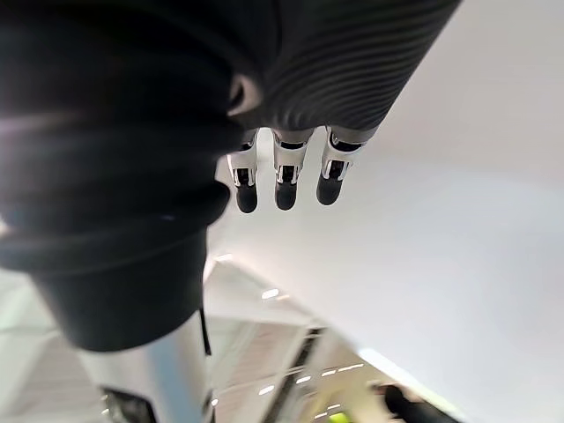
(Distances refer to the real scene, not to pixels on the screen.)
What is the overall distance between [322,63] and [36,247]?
68 millimetres

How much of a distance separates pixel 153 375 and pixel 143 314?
0.056 feet

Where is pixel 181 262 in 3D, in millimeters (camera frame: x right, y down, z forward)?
(-22, 9, 62)

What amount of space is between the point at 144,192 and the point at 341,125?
0.194 feet

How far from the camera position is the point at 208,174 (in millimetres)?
60

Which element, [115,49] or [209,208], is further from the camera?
[209,208]

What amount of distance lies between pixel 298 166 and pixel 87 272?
12.6cm

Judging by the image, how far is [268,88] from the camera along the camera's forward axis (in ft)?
0.20

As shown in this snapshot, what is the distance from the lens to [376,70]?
0.201 ft

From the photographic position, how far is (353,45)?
2.14 inches

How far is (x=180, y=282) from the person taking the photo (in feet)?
0.21

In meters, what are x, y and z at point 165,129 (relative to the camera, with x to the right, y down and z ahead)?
(-0.019, -0.017, 0.048)

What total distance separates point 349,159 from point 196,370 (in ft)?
0.37

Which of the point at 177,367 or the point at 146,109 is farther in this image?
the point at 177,367

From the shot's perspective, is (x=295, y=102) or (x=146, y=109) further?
(x=295, y=102)

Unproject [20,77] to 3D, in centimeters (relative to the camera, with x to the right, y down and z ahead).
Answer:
(-3.7, -2.1, 3.8)

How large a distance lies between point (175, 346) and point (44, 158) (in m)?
0.05

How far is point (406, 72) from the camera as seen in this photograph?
0.07 metres

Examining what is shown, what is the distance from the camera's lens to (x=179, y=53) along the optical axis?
0.142 feet

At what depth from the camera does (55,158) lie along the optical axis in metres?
0.04

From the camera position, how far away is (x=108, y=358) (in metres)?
0.06
